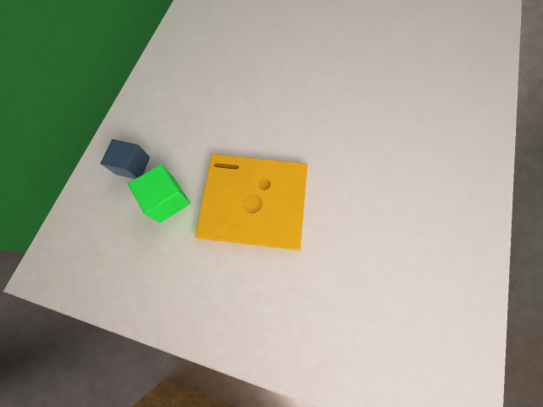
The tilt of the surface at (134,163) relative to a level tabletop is 89 degrees.
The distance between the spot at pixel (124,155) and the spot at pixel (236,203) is 13 centimeters.
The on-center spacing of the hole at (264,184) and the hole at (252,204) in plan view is 3 centimeters.
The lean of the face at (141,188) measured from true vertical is 90 degrees.
